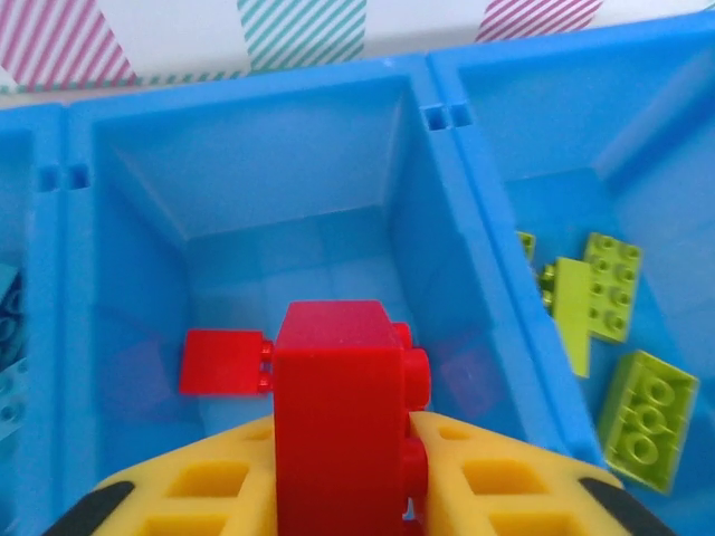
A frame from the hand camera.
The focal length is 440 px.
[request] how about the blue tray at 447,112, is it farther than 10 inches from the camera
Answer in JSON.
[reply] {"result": false}
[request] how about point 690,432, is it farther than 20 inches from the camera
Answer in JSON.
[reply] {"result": false}
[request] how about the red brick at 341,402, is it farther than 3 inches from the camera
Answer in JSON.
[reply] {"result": false}
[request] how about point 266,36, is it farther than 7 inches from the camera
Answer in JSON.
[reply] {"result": true}
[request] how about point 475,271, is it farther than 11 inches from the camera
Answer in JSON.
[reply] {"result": false}
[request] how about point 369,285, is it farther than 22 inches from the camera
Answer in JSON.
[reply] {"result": false}
